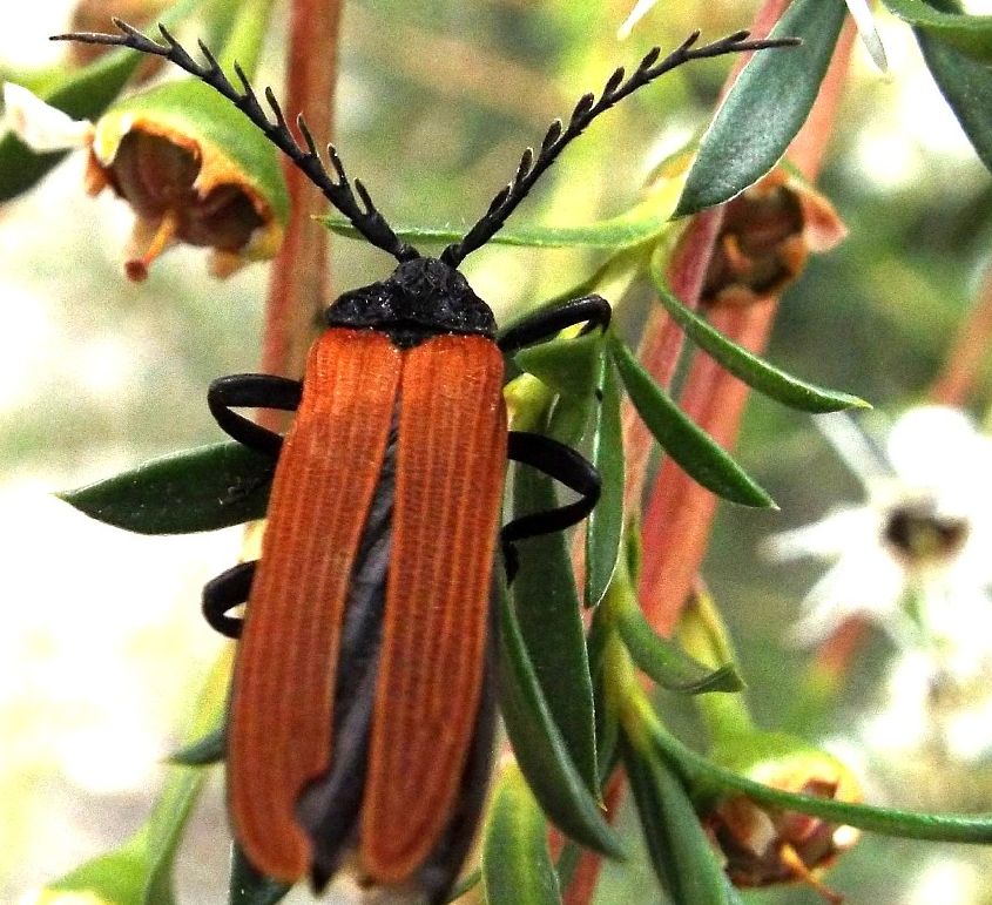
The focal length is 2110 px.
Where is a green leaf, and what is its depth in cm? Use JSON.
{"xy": [554, 626], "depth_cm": 4.4}
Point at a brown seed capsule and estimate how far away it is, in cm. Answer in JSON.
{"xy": [768, 240], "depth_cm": 5.3}
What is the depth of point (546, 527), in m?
0.046
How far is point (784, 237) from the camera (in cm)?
5.3
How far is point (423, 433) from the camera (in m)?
0.051
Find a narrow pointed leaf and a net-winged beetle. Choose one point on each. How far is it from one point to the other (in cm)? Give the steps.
Narrow pointed leaf: at (557, 236), depth ≈ 4.6 cm
Net-winged beetle: at (385, 534), depth ≈ 4.9 cm
Difference across the image ≈ 0.8 cm
Depth difference = 4.9 - 4.6 = 0.3 cm
Distance = √(difference across the image² + depth difference²) = √(0.8² + 0.3²) = 0.9 cm
